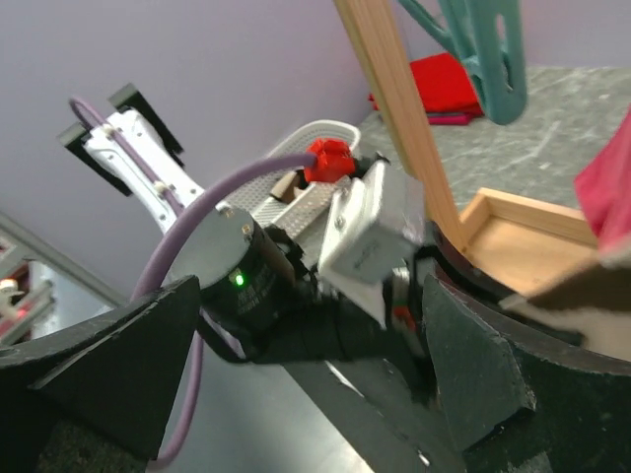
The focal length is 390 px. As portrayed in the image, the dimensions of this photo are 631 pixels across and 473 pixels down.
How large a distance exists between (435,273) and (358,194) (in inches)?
2.43

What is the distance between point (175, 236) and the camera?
0.15 m

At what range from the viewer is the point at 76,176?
2.468ft

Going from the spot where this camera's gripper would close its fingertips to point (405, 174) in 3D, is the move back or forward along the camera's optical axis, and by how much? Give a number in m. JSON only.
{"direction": "forward", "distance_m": 0.024}

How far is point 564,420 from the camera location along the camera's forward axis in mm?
60

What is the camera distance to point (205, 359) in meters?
0.72

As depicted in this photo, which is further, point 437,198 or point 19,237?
point 19,237

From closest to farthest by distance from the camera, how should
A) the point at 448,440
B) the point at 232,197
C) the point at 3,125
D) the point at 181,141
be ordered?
the point at 448,440 → the point at 3,125 → the point at 181,141 → the point at 232,197

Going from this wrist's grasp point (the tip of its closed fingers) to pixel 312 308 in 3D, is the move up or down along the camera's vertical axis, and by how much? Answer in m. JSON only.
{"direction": "down", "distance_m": 0.027}

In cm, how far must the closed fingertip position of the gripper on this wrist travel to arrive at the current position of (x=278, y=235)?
16.9

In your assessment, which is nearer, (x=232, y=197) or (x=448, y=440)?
(x=448, y=440)

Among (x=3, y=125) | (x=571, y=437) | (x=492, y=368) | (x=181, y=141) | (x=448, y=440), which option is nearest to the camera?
(x=571, y=437)

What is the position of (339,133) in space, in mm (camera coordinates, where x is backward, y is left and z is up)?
(-924, -40, 241)

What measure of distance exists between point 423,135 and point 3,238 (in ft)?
2.48

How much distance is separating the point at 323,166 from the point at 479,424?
0.12 m

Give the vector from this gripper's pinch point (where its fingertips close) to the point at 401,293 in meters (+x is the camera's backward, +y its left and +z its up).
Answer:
(-0.045, -0.045, -0.011)

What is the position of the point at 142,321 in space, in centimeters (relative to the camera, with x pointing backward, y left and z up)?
(-10.2, 4.8, -2.3)

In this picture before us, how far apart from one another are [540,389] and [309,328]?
176mm

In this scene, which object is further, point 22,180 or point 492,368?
point 22,180

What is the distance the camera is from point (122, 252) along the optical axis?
0.85 meters

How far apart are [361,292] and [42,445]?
5.15 inches

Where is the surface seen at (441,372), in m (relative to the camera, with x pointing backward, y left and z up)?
(-0.124, -0.038, -0.044)

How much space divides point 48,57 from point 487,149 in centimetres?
81.7

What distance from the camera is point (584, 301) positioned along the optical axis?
199 millimetres

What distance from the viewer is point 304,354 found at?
9.54 inches

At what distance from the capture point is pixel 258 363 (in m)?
0.26

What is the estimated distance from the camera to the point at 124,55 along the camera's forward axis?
0.73 m
